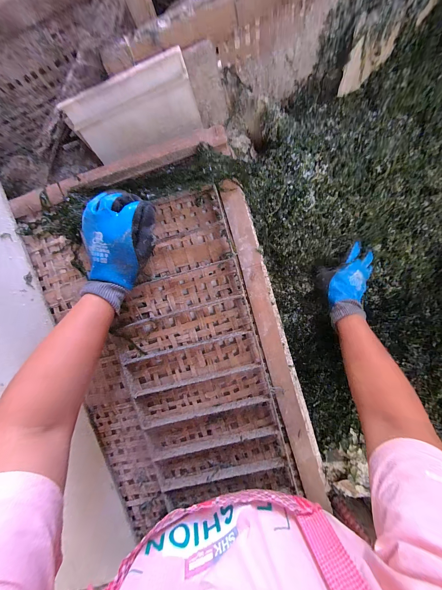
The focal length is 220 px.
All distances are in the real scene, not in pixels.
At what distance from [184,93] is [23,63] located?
31.6 centimetres

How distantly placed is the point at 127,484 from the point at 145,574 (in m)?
0.29

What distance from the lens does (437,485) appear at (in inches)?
7.83

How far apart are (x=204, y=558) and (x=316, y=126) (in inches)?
25.21

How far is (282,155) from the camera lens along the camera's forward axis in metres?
0.42

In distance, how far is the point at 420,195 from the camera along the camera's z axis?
1.523ft

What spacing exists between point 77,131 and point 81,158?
0.378ft

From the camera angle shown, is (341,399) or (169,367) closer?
(169,367)

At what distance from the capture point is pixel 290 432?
39.7cm

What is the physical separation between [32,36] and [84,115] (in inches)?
6.81

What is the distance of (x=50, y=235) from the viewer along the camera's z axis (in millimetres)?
399

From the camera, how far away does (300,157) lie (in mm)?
409

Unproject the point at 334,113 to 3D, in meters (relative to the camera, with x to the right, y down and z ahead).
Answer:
(0.223, -0.355, 0.435)

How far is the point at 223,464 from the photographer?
403 millimetres

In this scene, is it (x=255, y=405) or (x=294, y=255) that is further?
(x=294, y=255)

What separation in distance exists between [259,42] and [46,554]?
2.243 feet

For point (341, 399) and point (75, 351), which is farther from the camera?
point (341, 399)

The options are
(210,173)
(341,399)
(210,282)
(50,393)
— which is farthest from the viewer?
(341,399)

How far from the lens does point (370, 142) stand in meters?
0.42

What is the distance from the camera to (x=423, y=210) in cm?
46.3

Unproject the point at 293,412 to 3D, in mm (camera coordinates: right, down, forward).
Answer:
(128, 209, 394)

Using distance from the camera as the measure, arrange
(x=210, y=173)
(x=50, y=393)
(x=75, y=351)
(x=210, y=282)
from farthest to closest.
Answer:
(x=210, y=282), (x=210, y=173), (x=75, y=351), (x=50, y=393)

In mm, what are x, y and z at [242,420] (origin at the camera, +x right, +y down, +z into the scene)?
(39, 224, 398)
